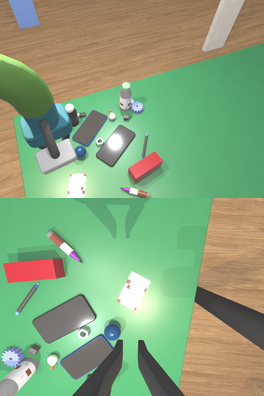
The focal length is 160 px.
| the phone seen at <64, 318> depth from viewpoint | 0.417 m |
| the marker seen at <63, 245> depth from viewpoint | 0.367 m |
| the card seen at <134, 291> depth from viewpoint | 0.404 m |
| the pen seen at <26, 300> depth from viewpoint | 0.407 m |
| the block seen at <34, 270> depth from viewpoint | 0.351 m |
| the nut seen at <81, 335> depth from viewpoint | 0.428 m |
